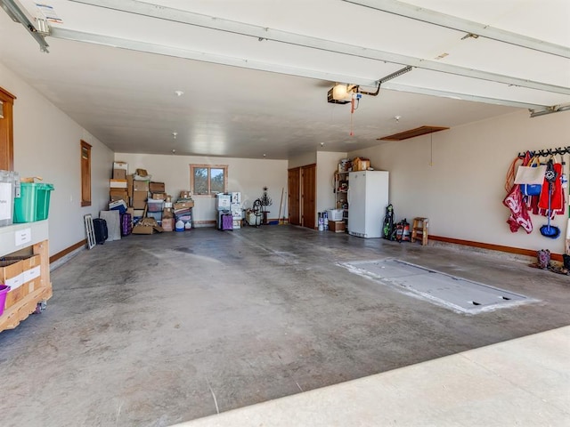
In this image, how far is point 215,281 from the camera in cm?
424

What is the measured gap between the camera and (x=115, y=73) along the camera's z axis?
12.3 ft

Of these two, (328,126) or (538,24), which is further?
(328,126)

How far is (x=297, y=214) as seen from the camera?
1168 centimetres

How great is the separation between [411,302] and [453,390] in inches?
75.3

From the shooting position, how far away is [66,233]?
554cm

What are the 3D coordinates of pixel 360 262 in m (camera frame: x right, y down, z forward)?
(1.35, 0.89, 5.41)

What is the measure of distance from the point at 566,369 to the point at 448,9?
8.34ft

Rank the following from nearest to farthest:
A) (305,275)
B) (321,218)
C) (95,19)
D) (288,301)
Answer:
(95,19) < (288,301) < (305,275) < (321,218)

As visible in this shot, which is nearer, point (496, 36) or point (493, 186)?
point (496, 36)

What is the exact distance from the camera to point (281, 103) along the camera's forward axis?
16.5 feet

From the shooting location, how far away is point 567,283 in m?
4.18

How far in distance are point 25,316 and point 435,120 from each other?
22.9ft

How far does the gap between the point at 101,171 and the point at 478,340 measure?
9.18 meters

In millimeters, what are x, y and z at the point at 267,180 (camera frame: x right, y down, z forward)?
(-708, -1362, 12250)

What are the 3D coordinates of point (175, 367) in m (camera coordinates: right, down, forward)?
(-0.77, 1.08, 2.10)

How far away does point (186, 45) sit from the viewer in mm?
2781

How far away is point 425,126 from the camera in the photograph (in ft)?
21.8

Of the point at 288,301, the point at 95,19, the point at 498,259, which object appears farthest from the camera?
the point at 498,259

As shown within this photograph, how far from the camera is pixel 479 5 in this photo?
2.19 metres

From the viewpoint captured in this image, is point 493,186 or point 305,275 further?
point 493,186

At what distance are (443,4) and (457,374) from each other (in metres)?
2.49

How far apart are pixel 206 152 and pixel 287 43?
820 centimetres
